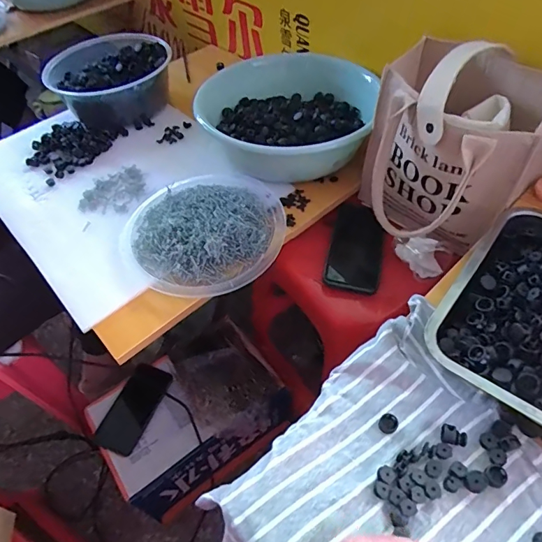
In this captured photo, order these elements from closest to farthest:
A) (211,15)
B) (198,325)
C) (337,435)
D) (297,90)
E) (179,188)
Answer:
(337,435) < (179,188) < (297,90) < (198,325) < (211,15)

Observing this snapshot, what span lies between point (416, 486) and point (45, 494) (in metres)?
0.864

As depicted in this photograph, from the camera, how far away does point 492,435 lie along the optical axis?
15.21 inches

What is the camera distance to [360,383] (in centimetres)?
43.9

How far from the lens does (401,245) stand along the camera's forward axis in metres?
0.617

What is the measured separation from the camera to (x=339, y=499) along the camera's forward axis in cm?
37.4

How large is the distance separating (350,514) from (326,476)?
3.5 cm

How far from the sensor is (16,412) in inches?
39.36

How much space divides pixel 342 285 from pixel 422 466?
28.2 cm

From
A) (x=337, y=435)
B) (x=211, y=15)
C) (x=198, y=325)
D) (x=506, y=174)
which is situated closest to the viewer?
(x=337, y=435)

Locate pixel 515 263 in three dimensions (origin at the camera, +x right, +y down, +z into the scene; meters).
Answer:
(0.263, -0.008, 0.464)

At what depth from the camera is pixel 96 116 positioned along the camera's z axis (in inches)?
30.73

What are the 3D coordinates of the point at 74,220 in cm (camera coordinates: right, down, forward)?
(-30.8, -7.9, 67.5)

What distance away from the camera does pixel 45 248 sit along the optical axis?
65.4cm

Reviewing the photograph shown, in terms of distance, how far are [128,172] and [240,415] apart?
464 mm

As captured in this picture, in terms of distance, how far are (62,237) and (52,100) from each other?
0.601 meters

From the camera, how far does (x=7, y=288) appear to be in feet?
2.342

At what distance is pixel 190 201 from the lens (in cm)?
64.6

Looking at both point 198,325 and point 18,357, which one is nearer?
point 18,357

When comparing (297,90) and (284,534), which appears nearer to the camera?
(284,534)

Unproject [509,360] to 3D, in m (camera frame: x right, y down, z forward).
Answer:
(0.224, 0.084, 0.405)

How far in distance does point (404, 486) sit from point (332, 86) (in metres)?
0.658

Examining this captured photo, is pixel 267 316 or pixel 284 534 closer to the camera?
pixel 284 534
